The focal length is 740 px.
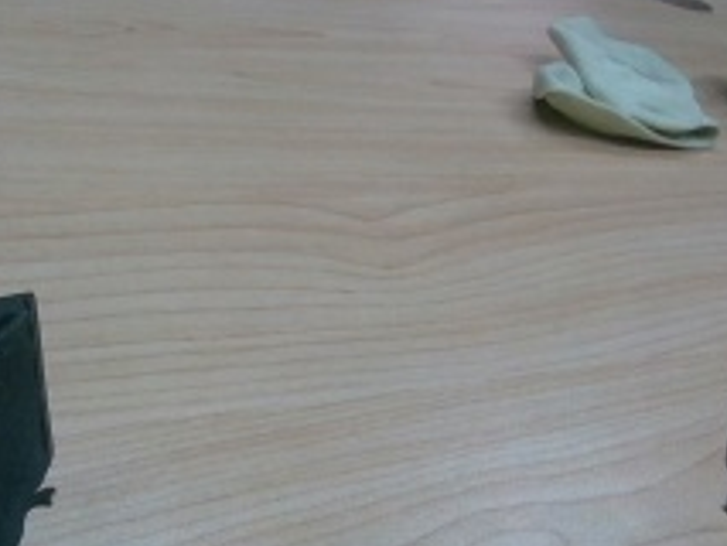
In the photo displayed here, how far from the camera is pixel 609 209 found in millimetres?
278

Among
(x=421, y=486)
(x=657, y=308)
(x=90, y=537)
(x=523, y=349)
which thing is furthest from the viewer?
(x=657, y=308)

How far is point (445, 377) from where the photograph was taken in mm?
188

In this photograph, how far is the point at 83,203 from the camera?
0.717 feet

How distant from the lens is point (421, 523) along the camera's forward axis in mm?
151

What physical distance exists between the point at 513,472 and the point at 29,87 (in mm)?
221

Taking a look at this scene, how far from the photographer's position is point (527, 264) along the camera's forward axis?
238 mm

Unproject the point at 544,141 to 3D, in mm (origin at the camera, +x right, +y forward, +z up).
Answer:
(75, 315, 54)

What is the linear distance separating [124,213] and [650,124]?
22.4 centimetres

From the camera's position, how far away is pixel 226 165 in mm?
251

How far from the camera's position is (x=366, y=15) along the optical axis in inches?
16.07

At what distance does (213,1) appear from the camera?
15.09 inches

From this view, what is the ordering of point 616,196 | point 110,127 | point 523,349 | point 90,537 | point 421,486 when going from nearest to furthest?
point 90,537, point 421,486, point 523,349, point 110,127, point 616,196

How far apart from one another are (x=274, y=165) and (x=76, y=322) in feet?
0.333

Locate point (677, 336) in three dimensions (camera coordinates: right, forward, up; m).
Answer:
(0.092, 0.222, -0.019)

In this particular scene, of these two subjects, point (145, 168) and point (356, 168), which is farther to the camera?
point (356, 168)

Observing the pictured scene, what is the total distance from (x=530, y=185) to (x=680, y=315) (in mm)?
76

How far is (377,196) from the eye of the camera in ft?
0.832

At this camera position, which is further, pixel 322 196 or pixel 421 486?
pixel 322 196

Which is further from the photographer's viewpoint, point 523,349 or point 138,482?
point 523,349

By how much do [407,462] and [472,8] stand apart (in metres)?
0.360

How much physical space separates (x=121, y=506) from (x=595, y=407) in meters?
0.118

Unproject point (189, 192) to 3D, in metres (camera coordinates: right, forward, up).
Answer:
(-0.056, 0.234, 0.025)
